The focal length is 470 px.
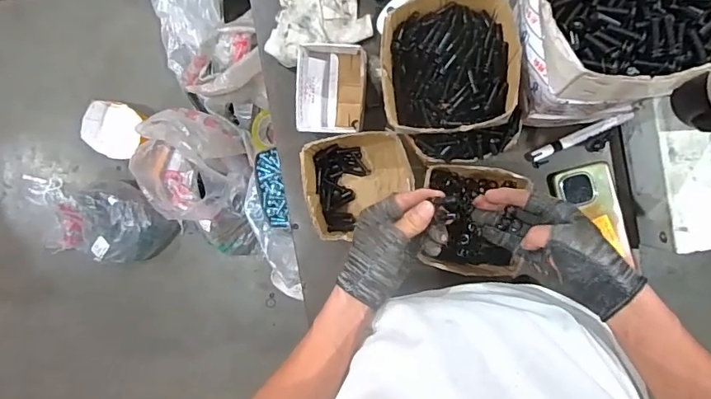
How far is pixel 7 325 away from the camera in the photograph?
1.53m

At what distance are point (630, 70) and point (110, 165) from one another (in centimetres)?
143.5

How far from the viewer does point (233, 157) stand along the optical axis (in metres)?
1.29

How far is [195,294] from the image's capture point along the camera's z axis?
1457 millimetres

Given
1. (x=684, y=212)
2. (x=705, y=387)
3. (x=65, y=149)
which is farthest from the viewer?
(x=65, y=149)

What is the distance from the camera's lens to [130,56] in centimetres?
140.7

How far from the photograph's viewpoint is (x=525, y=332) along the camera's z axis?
0.42 metres

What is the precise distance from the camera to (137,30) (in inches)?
54.59

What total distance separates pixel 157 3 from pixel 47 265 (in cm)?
88.9

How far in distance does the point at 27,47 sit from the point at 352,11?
1.17 metres

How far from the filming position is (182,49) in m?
1.33

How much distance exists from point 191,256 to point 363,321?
1058 mm

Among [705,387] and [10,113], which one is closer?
[705,387]

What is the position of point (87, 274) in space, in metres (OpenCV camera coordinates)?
(-0.869, 0.244, 1.533)

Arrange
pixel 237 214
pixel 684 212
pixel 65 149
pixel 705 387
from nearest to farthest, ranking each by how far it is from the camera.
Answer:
1. pixel 705 387
2. pixel 684 212
3. pixel 237 214
4. pixel 65 149

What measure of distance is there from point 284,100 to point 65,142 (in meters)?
1.08

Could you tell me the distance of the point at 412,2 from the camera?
1.821 ft

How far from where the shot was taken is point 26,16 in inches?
59.29

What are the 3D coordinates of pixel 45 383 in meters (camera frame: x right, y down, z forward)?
(-1.007, 0.600, 1.540)

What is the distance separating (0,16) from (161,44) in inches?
22.90

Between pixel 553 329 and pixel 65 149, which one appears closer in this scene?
pixel 553 329

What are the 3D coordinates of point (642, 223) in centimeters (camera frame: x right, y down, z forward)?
(40.3, 3.4, 66.3)

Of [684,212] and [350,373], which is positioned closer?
[350,373]
